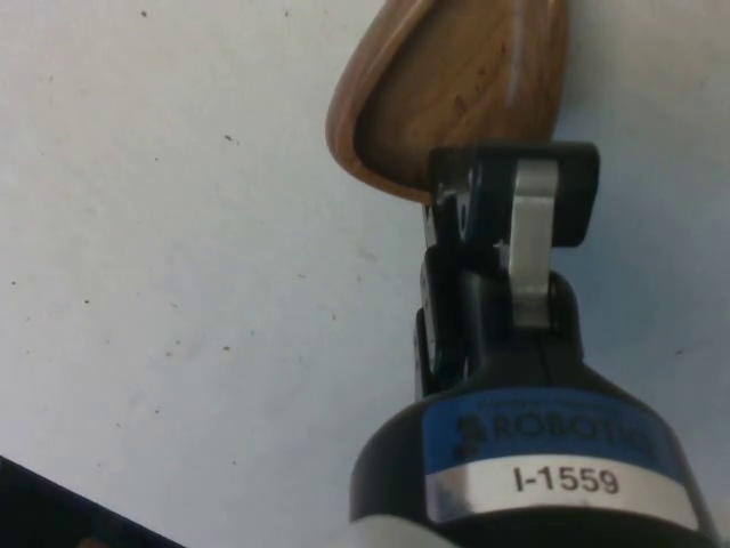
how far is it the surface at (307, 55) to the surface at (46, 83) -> Roughly 13.2 cm.
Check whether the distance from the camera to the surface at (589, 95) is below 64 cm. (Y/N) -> Y
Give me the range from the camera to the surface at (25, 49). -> 31.6 cm.
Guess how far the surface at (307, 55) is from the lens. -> About 28.3 cm.
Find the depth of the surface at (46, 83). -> I'd say 32.5 cm.
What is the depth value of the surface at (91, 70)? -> It's about 31.4 cm away.
